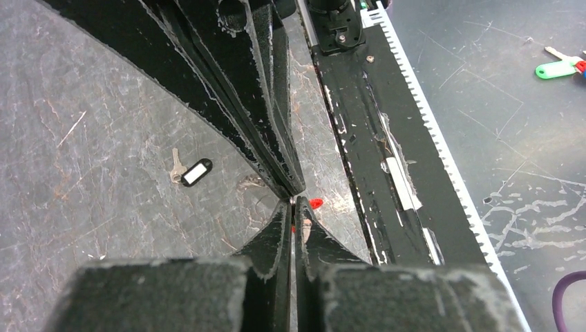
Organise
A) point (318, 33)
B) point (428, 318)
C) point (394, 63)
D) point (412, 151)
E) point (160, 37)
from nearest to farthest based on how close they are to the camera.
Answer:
point (428, 318) < point (160, 37) < point (412, 151) < point (394, 63) < point (318, 33)

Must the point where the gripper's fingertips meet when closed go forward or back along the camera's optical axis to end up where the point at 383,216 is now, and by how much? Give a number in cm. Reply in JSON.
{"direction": "forward", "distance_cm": 20.8}

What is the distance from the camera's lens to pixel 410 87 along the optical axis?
41.6cm

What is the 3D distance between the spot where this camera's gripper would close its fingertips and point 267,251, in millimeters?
66

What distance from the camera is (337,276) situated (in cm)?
3.3

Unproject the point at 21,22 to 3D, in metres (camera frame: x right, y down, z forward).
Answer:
(-0.530, -0.277, 0.570)

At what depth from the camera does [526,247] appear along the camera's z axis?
12.80 inches

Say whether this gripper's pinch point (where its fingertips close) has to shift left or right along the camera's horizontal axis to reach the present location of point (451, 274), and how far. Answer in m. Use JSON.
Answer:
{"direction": "right", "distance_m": 0.019}

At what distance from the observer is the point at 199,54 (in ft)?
0.294

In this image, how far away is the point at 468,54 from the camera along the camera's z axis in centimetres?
42.4

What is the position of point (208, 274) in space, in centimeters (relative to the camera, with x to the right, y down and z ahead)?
(-1.0, 1.2, 3.3)

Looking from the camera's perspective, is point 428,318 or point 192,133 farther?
point 192,133

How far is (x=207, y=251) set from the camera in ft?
1.205

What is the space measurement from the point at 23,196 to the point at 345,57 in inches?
20.15

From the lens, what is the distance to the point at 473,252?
0.329 m

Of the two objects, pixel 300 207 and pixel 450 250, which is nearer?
pixel 300 207

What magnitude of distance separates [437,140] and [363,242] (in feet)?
0.540

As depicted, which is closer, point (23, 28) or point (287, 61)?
point (287, 61)

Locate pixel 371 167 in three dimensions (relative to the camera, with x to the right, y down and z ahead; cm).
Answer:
(9.4, 0.0, 38.2)

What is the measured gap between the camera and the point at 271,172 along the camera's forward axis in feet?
0.404

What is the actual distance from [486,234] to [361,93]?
236 mm

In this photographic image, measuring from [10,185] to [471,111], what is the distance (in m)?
0.664

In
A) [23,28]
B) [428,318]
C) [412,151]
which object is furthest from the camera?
[23,28]

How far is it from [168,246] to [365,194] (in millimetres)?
256

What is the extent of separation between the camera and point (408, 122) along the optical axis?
395 mm

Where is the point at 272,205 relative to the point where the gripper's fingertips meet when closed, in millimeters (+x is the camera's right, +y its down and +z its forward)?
(-30, 30, 229)

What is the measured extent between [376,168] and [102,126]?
413mm
